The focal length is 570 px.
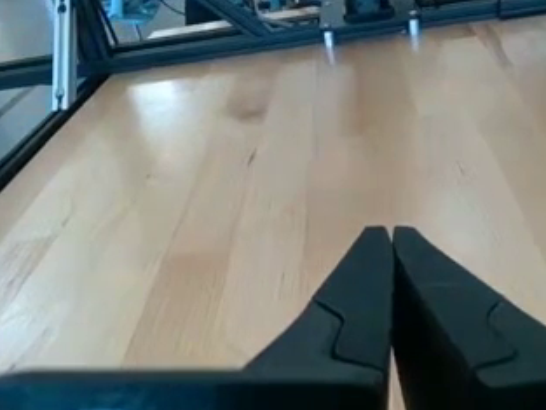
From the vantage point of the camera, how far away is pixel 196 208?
43.5 centimetres

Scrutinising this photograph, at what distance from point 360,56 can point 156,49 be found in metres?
0.28

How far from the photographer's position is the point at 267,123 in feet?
1.78

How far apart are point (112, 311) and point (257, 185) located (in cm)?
14.5

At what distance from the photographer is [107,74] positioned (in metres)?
0.77

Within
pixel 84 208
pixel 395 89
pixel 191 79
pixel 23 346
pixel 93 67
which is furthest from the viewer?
pixel 93 67

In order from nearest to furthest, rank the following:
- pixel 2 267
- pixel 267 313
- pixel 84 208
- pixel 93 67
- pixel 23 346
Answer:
pixel 267 313 < pixel 23 346 < pixel 2 267 < pixel 84 208 < pixel 93 67

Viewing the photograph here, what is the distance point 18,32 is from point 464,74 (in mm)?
693

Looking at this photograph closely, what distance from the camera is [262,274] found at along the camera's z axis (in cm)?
35.2

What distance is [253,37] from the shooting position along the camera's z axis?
0.73 metres

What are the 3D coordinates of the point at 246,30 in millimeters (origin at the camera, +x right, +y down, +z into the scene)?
(-33, -226, 722)

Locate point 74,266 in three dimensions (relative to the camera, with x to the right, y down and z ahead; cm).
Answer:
(-13.4, 4.1, 40.5)

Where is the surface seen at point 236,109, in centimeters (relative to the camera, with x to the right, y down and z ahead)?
(-3.7, -10.0, 58.7)

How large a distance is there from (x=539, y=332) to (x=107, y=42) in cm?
78.0

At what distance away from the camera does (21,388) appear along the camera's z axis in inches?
1.41

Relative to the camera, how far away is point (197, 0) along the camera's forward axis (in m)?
0.70

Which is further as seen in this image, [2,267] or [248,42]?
[248,42]

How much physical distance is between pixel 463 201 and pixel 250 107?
10.88 inches

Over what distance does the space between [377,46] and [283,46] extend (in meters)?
0.13

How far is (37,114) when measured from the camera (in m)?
0.74

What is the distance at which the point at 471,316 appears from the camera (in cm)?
6.9

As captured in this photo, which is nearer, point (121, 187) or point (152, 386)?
point (152, 386)

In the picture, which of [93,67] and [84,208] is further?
[93,67]
